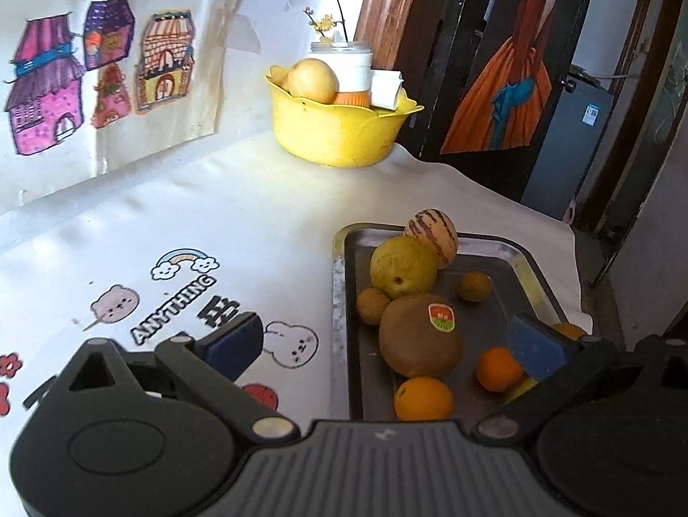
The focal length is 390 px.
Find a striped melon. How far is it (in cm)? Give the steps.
Location: (432, 226)
Edge pixels: (415, 214), (455, 254)
Apparent size = sqrt((455 - 415)**2 + (254 - 214)**2) = 57 px
Actual size ~ 5.2 cm
Distance from the camera = focal length * actual size / apparent size = 390 * 5.2 / 57 = 35.6 cm
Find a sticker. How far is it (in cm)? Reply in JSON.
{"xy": [440, 316], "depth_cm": 24.2}
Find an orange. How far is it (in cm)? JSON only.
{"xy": [423, 398], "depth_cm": 20.8}
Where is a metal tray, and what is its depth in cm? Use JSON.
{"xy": [362, 384], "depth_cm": 23.9}
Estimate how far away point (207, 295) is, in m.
0.266
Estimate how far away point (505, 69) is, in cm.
96.2
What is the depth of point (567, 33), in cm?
113.5
